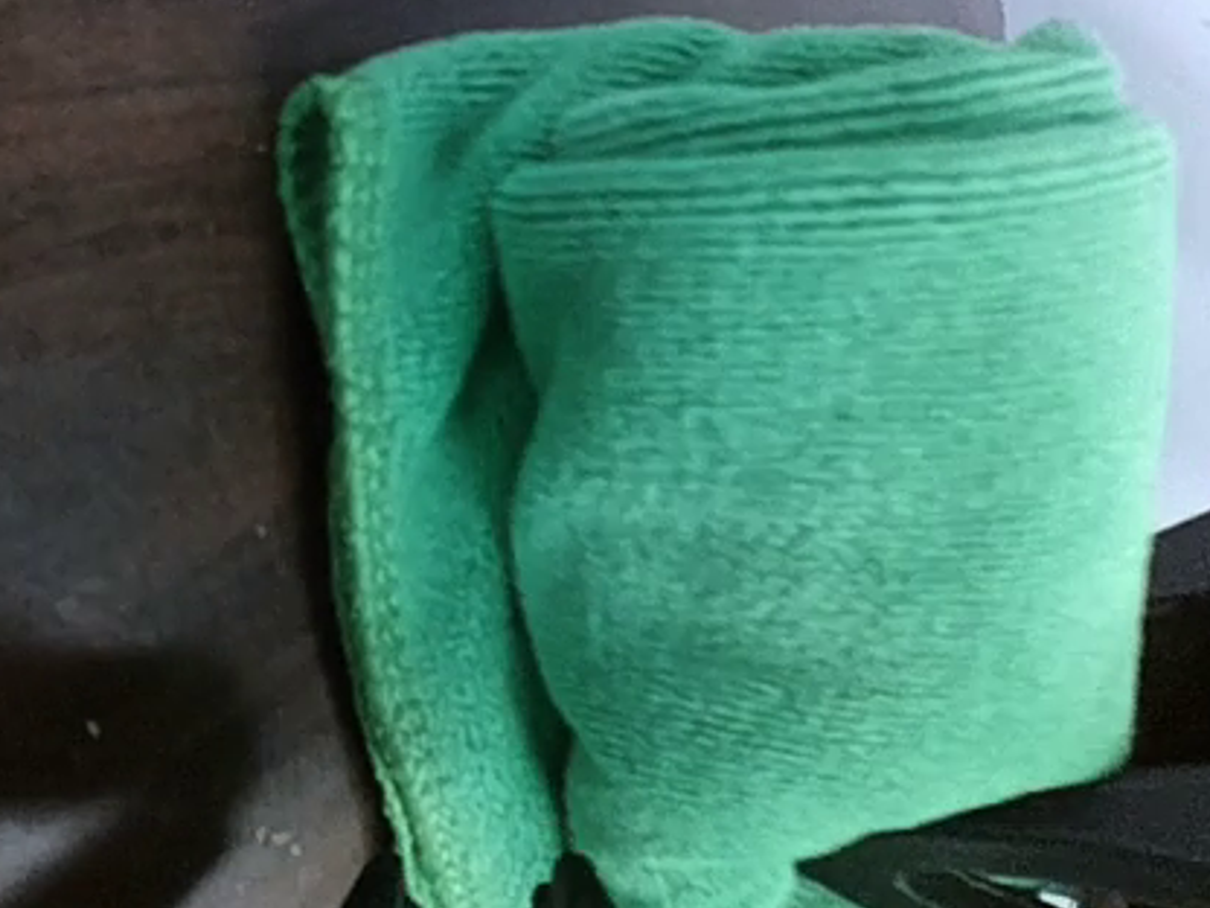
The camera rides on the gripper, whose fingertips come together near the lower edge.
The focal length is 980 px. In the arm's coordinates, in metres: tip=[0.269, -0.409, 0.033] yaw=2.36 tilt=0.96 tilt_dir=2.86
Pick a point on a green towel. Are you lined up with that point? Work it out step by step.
Green towel: pixel (751, 347)
Going straight down, the gripper lands at: (316, 828)
Error right in the picture ≈ 0.012 m
Error up in the picture ≈ 0.058 m
Picture right, in the arm's axes = (cos(yaw), sin(yaw)) = (cos(2.36), sin(2.36)) = (-0.710, 0.704)
Picture up, in the arm's axes = (-sin(yaw), cos(yaw)) = (-0.704, -0.710)
Move = error right * picture right + error up * picture up = 0.012 * (-0.710, 0.704) + 0.058 * (-0.704, -0.710) = (-0.049, -0.033) m
Target = tip + move = (0.269, -0.409) + (-0.049, -0.033) = (0.220, -0.442) m
Length of the move = sqrt((-0.049)^2 + (-0.033)^2) = 0.059 m
Lined up (within 0.02 m)? 0.059 >= 0.02, so no
